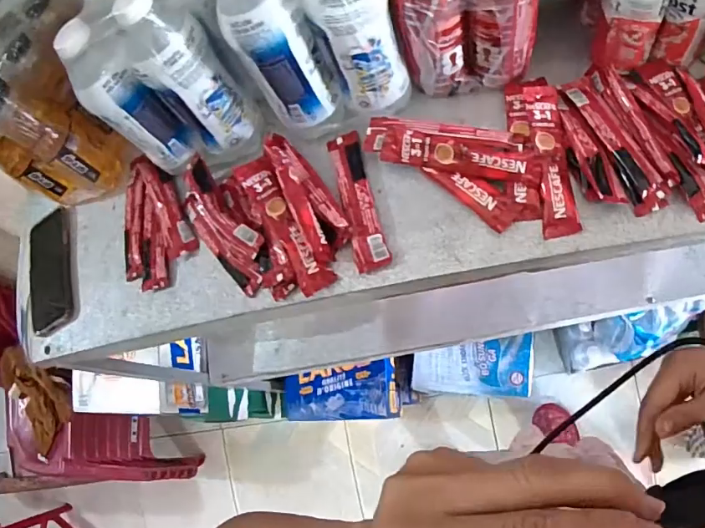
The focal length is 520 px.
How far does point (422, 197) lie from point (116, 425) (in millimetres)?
1047

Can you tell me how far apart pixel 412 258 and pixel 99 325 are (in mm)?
349

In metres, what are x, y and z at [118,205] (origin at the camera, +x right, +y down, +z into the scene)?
(-0.278, -0.071, 0.552)

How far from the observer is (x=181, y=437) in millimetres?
1510

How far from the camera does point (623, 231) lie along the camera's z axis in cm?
39.6

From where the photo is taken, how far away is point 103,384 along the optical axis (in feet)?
2.780

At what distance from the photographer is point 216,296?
19.14 inches

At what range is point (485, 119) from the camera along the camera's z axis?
0.469m

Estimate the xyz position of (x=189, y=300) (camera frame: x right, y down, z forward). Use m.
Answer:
(-0.165, 0.031, 0.491)

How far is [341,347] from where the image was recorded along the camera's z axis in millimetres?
872

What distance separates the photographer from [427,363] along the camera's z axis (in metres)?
1.154

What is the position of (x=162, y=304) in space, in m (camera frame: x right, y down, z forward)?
(-0.198, 0.035, 0.502)

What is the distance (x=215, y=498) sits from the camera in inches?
58.84

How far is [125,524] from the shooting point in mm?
1597
